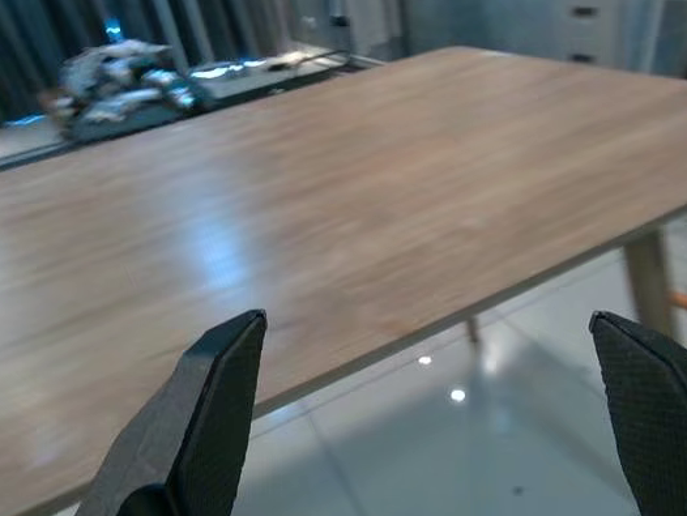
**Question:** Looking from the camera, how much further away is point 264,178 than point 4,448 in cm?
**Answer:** Around 27.8 centimetres deeper.

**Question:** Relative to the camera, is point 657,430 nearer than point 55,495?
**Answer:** Yep.

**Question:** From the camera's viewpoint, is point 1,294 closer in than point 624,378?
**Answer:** Nope.

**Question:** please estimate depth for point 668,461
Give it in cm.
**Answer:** Roughly 7.7 centimetres.

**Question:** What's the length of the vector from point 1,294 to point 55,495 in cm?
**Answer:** Around 24.5 centimetres.

